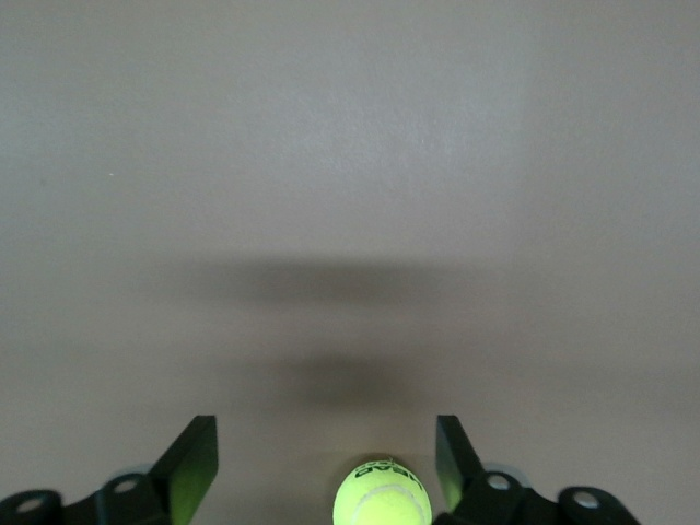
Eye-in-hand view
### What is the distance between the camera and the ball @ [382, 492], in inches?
10.7 in

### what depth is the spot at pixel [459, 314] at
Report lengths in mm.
288 mm

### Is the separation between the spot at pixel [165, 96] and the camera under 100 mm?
No

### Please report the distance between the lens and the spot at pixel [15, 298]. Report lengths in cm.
28.6 cm

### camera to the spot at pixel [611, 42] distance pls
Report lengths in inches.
10.1 in

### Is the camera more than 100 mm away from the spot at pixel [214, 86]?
Yes

